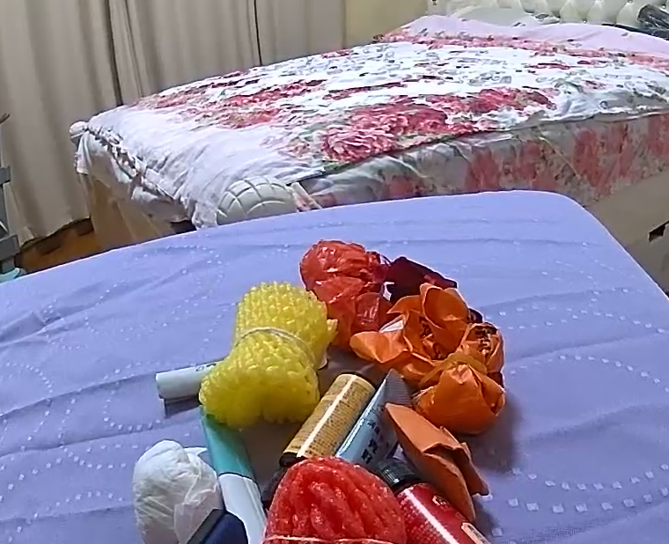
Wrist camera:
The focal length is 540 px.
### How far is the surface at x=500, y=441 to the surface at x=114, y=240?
198.7 cm

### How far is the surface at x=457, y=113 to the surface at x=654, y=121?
55.3 cm

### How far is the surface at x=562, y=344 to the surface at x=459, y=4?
282.3 cm

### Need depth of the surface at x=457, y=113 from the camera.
81.0 cm

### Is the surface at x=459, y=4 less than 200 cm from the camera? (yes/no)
no

